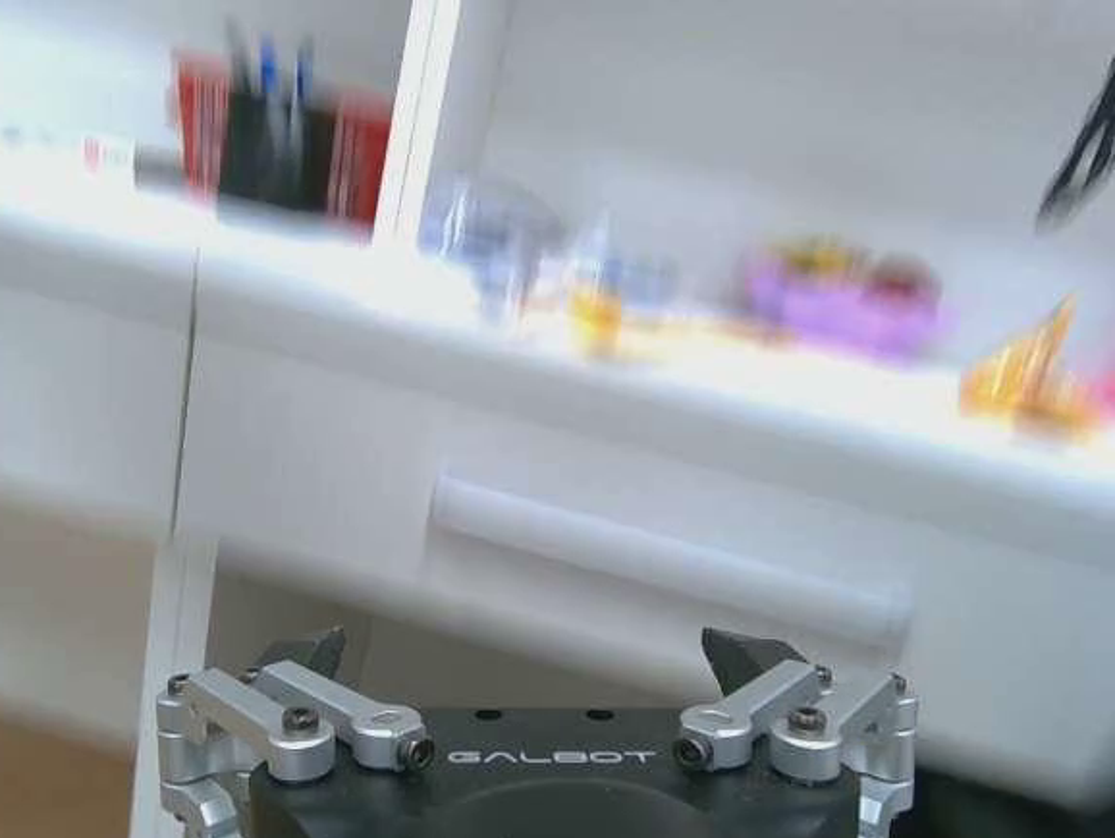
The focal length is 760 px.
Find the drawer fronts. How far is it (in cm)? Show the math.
Position in the image: (691, 560)
Edges: (187, 433), (1098, 694)
Size in the image = sqrt((1098 - 187)^2 + (694 - 433)^2) = 948 px
Real size ≈ 44.3 cm
Depth = focal length * real size / size in the image = 760 * 44.3 / 948 = 35.5 cm
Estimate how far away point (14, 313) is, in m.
0.375
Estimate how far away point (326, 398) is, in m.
0.359
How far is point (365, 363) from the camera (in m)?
0.350
